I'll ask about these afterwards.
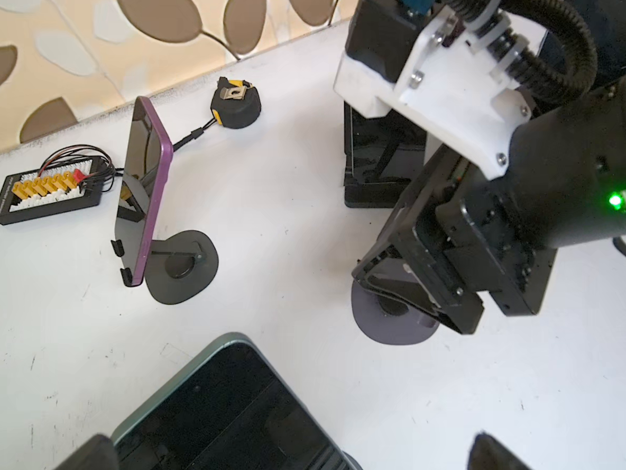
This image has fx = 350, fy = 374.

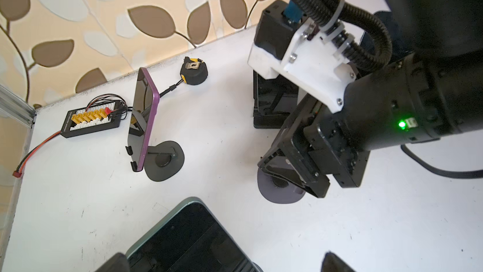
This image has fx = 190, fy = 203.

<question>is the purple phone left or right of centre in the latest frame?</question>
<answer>Left.</answer>
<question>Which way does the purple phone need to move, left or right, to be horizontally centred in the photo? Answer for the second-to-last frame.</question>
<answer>Right.</answer>
